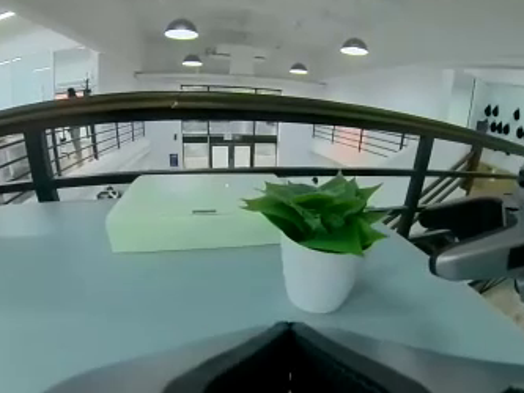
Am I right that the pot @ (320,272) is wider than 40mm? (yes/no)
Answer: Yes.
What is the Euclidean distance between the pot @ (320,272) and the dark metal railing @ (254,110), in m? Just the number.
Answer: 0.538
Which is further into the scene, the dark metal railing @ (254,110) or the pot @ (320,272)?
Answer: dark metal railing
